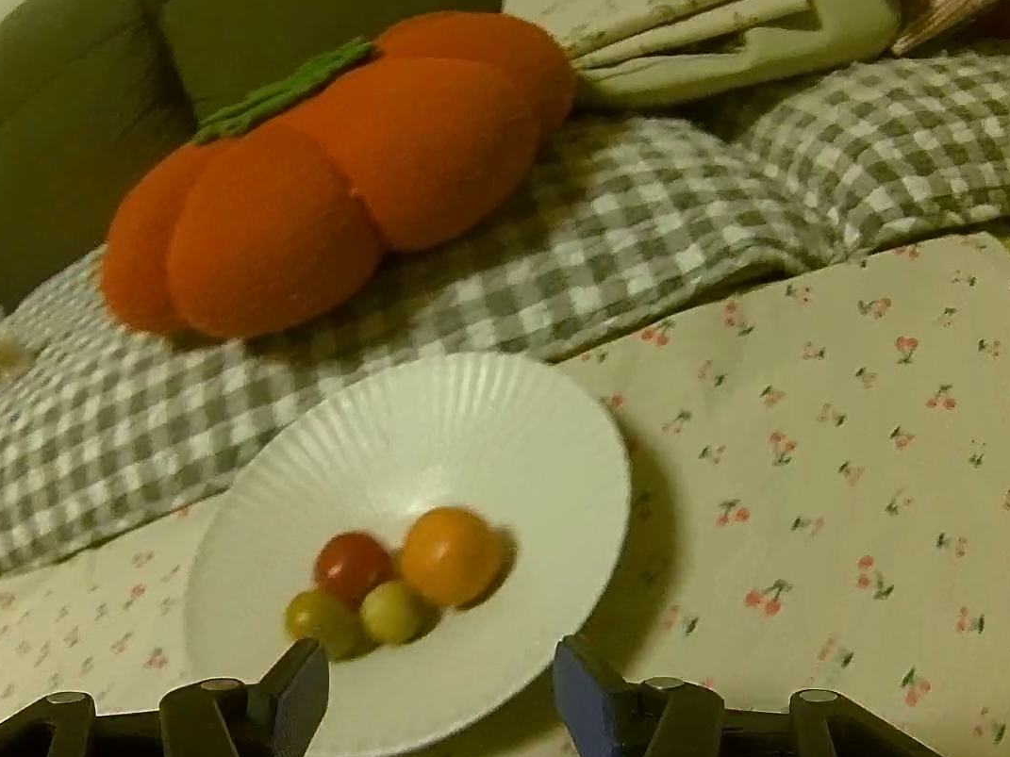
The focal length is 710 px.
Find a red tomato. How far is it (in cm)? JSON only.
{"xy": [355, 566], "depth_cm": 30.2}
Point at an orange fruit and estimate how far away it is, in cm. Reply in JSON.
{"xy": [452, 556], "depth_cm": 28.1}
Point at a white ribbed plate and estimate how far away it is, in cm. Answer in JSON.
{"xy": [489, 418], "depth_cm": 33.3}
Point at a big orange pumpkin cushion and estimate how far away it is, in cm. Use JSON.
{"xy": [337, 172], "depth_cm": 35.0}
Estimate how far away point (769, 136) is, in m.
0.43
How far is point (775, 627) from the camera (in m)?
0.24
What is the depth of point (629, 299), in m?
0.35
